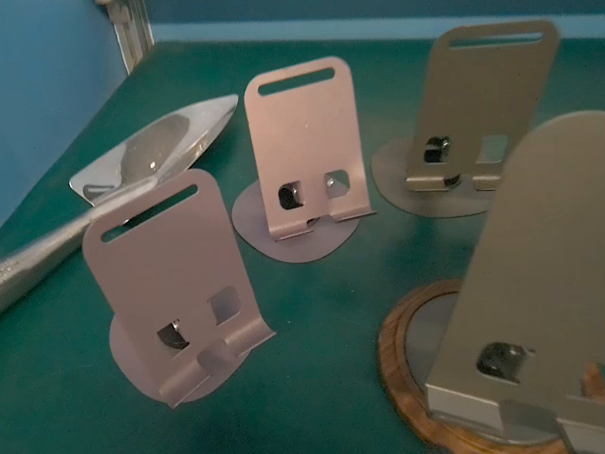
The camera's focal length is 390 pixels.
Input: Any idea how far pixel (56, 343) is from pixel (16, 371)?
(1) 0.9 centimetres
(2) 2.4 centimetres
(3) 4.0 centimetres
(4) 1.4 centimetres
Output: (2) 2.4 centimetres
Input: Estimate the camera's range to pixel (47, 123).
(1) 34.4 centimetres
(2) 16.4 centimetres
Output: (1) 34.4 centimetres
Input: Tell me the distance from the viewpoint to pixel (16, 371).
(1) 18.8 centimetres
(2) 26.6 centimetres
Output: (1) 18.8 centimetres
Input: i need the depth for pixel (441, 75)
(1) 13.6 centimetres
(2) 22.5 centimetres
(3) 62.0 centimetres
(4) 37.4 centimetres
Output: (2) 22.5 centimetres
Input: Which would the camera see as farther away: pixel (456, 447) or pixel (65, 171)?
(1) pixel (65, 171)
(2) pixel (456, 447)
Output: (1) pixel (65, 171)
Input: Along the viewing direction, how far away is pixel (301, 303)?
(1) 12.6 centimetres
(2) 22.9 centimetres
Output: (2) 22.9 centimetres
